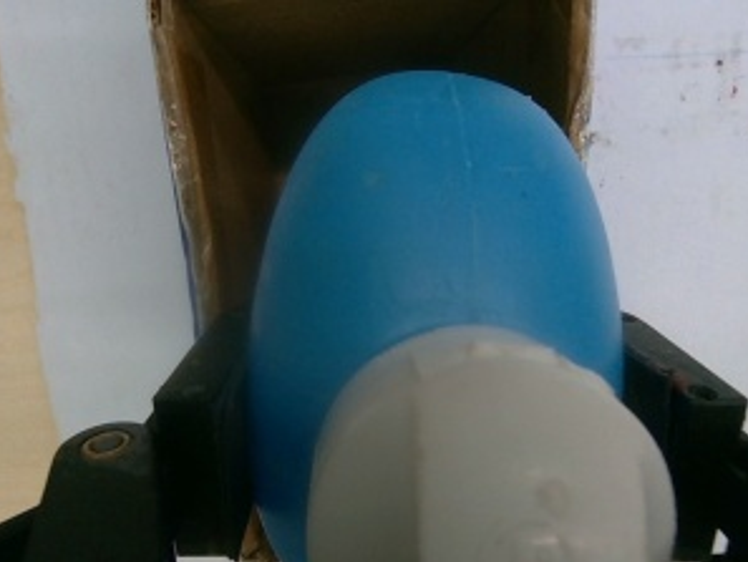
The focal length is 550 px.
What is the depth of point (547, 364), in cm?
6.2
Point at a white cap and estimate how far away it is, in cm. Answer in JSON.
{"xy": [492, 492], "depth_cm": 5.3}
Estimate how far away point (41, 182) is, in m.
0.29
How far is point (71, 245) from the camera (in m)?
0.30
